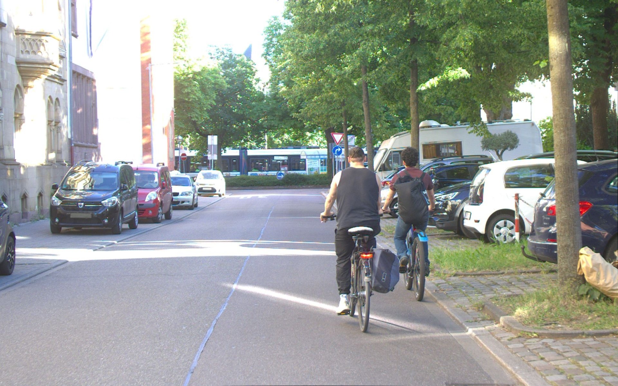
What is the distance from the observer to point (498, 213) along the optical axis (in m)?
18.8

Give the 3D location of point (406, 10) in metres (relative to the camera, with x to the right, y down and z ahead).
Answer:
(2.16, -3.87, 24.02)

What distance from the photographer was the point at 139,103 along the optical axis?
61.7 metres

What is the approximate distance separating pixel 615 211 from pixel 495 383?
16.6 feet

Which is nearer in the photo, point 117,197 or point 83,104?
point 117,197

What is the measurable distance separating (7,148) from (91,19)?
1348cm

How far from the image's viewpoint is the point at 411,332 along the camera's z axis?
10.4 metres

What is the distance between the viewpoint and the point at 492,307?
37.5 ft

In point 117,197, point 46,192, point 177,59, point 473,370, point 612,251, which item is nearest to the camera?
point 473,370

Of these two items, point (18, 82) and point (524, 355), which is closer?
point (524, 355)

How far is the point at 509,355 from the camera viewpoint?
29.9 ft

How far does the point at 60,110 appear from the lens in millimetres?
36409

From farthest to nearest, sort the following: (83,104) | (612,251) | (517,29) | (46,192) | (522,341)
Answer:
(83,104)
(46,192)
(517,29)
(612,251)
(522,341)

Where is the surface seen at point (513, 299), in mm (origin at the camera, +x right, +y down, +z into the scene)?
(2244, 1194, 11961)

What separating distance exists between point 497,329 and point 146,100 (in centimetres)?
5293

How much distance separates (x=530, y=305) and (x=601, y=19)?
18.4 m

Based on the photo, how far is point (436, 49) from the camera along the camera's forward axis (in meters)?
24.2

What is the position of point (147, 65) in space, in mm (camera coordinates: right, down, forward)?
(-8908, -6859, 61698)

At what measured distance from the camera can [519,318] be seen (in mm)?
10486

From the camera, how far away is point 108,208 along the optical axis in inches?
1045

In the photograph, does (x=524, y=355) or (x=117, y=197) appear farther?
(x=117, y=197)

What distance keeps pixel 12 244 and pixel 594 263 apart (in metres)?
8.92

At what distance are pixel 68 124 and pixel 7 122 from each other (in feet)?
27.3
